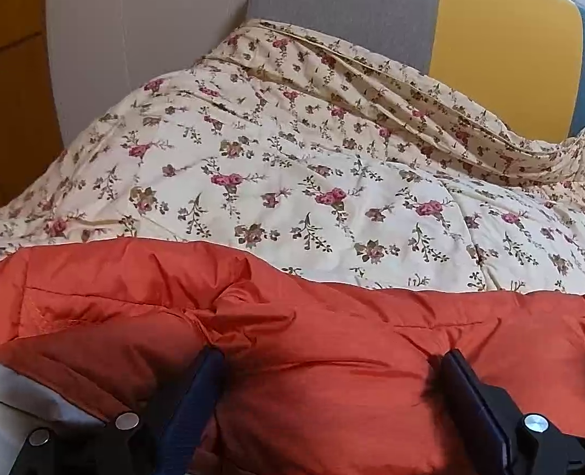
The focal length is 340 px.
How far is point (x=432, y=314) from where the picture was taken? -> 12.0 cm
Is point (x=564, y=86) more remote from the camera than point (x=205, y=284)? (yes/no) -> yes
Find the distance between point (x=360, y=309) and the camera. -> 12.0 cm
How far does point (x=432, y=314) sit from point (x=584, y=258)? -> 31.7 cm
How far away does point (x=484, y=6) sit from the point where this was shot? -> 49.6 cm
